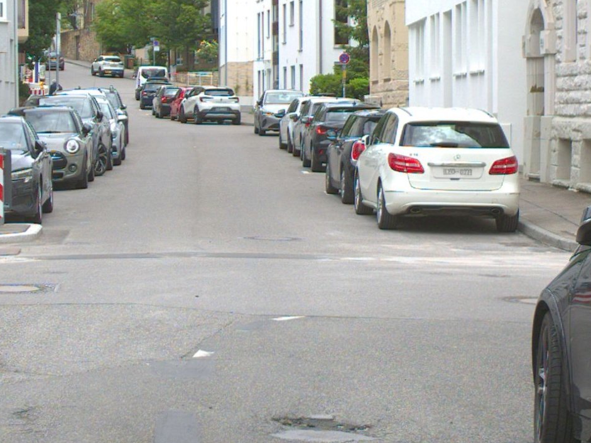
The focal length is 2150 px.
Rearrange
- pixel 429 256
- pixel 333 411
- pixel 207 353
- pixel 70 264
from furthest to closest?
1. pixel 429 256
2. pixel 70 264
3. pixel 207 353
4. pixel 333 411

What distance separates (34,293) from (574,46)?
60.5 ft

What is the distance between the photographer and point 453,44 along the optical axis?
52467mm

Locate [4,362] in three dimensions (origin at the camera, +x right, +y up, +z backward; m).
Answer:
(-1.86, -0.90, -13.70)

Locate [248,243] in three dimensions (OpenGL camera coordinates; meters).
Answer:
(-0.53, -0.25, -24.40)

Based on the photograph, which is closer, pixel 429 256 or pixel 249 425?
pixel 249 425

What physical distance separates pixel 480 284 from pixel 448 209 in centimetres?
675

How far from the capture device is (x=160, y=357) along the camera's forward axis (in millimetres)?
14014

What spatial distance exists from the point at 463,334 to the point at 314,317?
4.31 feet

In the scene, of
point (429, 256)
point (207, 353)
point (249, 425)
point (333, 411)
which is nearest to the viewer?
point (249, 425)

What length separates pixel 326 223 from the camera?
2869 centimetres

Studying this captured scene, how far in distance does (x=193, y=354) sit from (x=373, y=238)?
1216 cm

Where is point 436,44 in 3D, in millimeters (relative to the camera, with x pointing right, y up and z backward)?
(3667, 4584, -56256)

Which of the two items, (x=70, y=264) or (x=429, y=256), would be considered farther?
(x=429, y=256)

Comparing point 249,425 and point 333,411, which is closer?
point 249,425

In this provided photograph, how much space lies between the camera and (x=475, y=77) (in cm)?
4728

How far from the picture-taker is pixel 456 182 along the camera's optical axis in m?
27.0

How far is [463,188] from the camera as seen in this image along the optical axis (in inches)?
1060

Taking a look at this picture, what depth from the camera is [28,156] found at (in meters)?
25.3

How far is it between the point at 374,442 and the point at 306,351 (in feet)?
12.3

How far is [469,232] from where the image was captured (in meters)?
27.6

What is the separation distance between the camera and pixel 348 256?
22.7 metres

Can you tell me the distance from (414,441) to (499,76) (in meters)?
33.2
